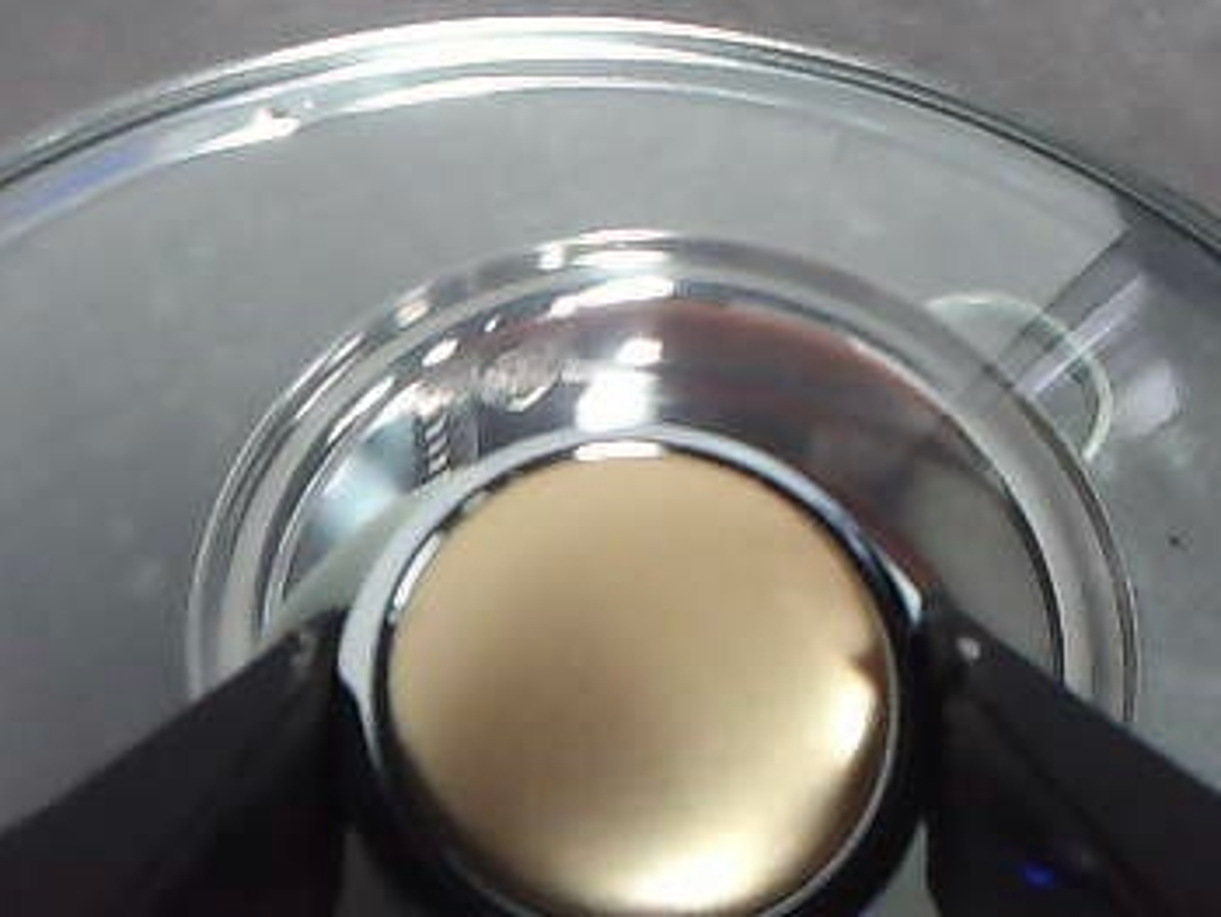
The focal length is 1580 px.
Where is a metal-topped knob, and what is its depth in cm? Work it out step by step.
Pixel: (643, 660)
Opposite edges: (518, 474), (771, 907)
Size in the image = sqrt((771 - 518)^2 + (907 - 474)^2) = 501 px
Actual size: about 3.6 cm
Distance = focal length * actual size / size in the image = 1580 * 3.6 / 501 = 11.4 cm
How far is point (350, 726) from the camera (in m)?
0.115
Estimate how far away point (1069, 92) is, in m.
0.734
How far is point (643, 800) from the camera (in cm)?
10.5
